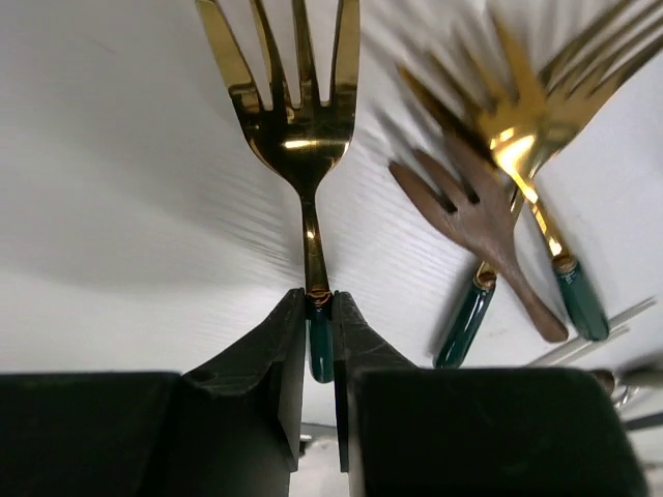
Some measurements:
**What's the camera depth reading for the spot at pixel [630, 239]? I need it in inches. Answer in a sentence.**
The spot at pixel [630, 239] has a depth from the camera of 6.0 in.

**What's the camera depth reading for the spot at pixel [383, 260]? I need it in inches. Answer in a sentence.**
The spot at pixel [383, 260] has a depth from the camera of 5.8 in.

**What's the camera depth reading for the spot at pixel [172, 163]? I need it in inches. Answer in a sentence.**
The spot at pixel [172, 163] has a depth from the camera of 4.2 in.

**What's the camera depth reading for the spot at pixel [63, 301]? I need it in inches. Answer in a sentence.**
The spot at pixel [63, 301] has a depth from the camera of 6.0 in.

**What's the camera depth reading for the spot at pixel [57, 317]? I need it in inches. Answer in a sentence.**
The spot at pixel [57, 317] has a depth from the camera of 6.3 in.

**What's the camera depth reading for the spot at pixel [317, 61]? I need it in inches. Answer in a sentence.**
The spot at pixel [317, 61] has a depth from the camera of 3.5 in.

